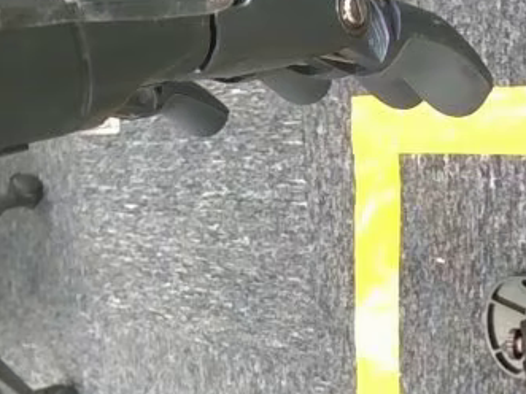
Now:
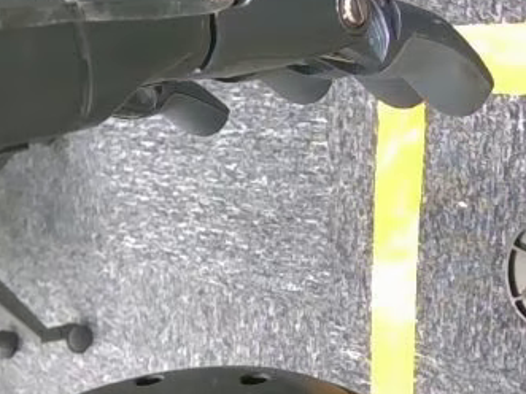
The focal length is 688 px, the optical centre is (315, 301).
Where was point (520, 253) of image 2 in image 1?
[498, 306]
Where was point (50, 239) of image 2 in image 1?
[34, 300]
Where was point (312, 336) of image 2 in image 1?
[298, 391]
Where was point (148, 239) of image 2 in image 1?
[133, 299]
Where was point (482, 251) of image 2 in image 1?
[461, 305]
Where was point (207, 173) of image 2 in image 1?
[190, 234]
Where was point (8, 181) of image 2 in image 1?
out of view
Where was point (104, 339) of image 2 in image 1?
out of view
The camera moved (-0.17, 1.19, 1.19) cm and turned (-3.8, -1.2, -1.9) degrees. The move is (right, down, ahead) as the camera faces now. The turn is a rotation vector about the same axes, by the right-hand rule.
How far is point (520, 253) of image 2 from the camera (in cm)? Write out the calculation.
Same point in image 1: (498, 306)
Lens distortion: small
Corrected for the turn = (498, 306) rotated by (3.8, 1.2, 1.9) degrees = (514, 267)
Shift in y = 267 − 253 = 14 px
Pixels from centre = 267 − 301 = -34 px
Depth = (focal length × move down − pixels from centre × move ahead) ÷ shift = (688 × 1.19 − (-34) × 1.19) ÷ 14 = (818.72 − (-40.46)) ÷ 14 = 859.18 ÷ 14 = 61.4 cm
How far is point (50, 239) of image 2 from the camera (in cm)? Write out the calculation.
Same point in image 1: (34, 300)
Lens distortion: small
Corrected for the turn = (34, 300) rotated by (3.8, 1.2, 1.9) degrees = (51, 245)
Shift in y = 245 − 239 = 6 px, too small to triangulate
Depth by eye ≈ 119.4 cm
